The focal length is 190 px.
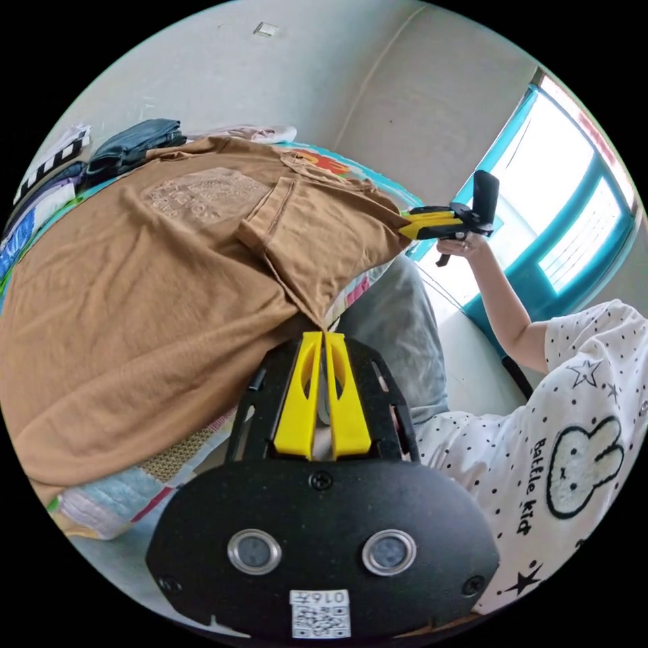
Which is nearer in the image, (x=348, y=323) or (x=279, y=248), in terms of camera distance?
(x=279, y=248)

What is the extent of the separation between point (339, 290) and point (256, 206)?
0.180 meters

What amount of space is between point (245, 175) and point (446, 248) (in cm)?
42.7

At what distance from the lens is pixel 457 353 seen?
5.238 ft

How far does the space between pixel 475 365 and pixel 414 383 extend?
1816 mm

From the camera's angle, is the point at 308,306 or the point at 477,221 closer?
the point at 308,306

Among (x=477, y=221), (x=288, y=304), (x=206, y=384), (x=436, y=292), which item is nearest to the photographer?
(x=206, y=384)

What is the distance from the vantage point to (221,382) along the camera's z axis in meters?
0.146

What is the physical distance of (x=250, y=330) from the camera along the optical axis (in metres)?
0.159

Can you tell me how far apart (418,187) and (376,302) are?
1.600 metres

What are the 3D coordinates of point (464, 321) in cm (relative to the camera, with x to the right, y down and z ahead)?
(166.1, -10.7, 193.2)

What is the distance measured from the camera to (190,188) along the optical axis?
0.718 feet

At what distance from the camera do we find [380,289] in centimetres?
46.5

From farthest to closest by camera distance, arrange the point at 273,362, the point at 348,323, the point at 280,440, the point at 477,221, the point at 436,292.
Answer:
1. the point at 436,292
2. the point at 348,323
3. the point at 477,221
4. the point at 273,362
5. the point at 280,440

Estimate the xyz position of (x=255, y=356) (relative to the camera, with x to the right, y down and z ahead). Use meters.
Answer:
(-0.066, 0.024, 0.169)

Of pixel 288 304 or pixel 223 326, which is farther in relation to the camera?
pixel 288 304

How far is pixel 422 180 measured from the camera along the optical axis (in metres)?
1.217

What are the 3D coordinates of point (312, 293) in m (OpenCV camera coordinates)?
(-0.014, -0.038, 0.196)

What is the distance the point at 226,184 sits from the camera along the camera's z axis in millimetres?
250

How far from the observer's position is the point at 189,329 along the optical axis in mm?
131

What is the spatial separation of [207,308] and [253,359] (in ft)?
0.203

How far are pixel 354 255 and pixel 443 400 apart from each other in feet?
1.459

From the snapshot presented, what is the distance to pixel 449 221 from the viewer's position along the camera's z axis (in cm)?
25.1
